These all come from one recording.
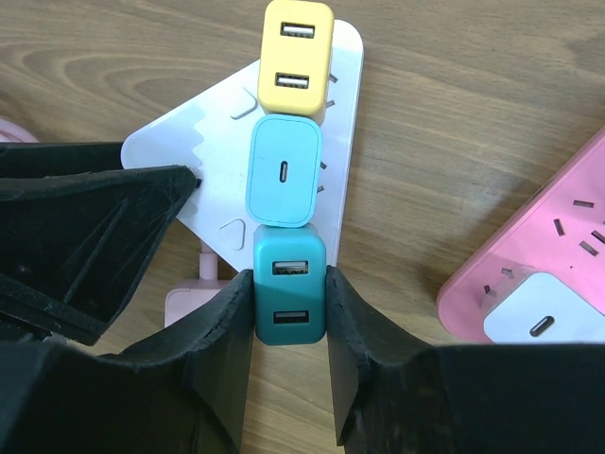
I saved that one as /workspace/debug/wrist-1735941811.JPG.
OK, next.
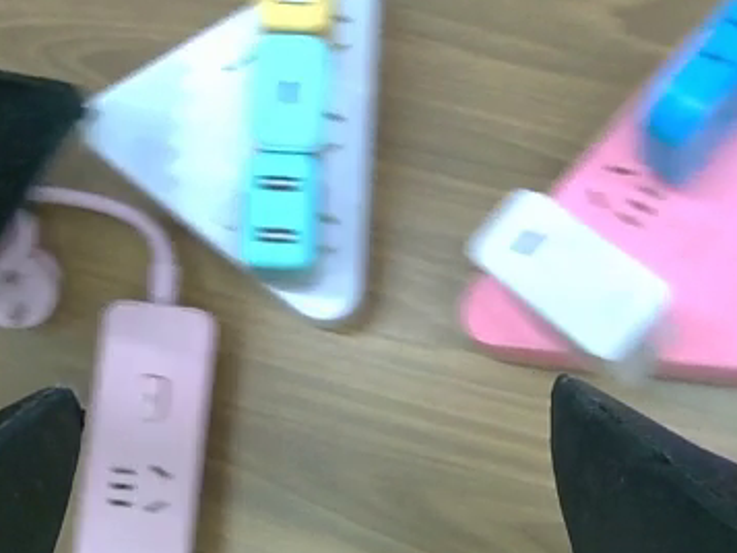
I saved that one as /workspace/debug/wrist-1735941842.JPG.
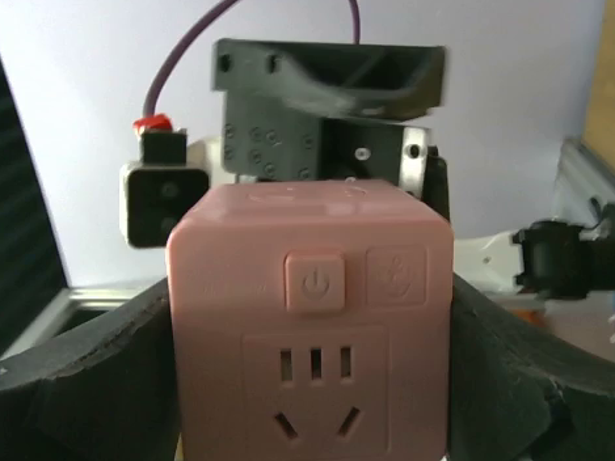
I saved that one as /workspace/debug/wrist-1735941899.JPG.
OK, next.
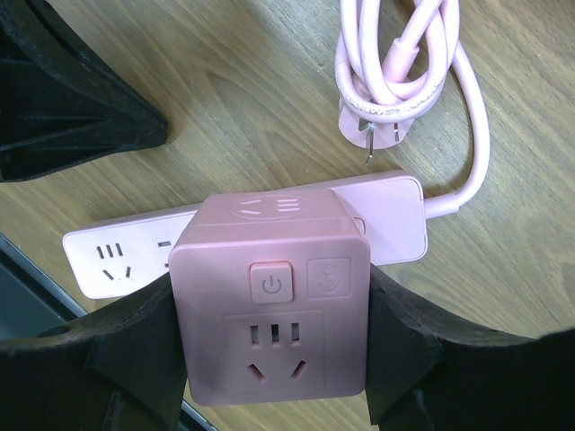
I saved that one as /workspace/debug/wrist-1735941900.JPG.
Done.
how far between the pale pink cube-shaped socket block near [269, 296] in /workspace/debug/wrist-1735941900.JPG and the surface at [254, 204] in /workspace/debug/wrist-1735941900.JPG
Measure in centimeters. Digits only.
4.6

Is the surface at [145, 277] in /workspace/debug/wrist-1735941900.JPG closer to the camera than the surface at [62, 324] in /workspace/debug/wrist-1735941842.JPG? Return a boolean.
True

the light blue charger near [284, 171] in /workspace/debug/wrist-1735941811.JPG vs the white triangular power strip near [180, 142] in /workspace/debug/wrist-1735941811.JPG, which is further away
white triangular power strip

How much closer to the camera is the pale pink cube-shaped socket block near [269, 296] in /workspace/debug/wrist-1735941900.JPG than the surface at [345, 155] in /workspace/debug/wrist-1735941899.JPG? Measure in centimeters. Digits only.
13.3

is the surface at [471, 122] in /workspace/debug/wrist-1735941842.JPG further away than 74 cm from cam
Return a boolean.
False

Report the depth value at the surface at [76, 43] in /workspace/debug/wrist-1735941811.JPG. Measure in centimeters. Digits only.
24.6

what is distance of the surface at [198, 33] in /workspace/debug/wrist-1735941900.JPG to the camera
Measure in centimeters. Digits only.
18.5

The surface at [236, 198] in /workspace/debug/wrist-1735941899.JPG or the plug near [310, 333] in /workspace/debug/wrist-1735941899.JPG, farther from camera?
surface at [236, 198] in /workspace/debug/wrist-1735941899.JPG

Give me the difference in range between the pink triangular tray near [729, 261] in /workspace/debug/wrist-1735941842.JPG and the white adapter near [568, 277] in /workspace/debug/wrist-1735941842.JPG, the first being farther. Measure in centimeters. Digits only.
4.1

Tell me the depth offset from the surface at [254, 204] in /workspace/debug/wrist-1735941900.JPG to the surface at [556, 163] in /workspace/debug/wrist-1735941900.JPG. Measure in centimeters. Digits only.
4.2

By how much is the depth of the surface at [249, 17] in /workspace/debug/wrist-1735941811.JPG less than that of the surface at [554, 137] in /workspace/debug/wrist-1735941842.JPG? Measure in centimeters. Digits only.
12.3

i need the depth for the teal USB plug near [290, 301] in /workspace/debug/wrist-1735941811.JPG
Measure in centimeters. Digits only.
13.0

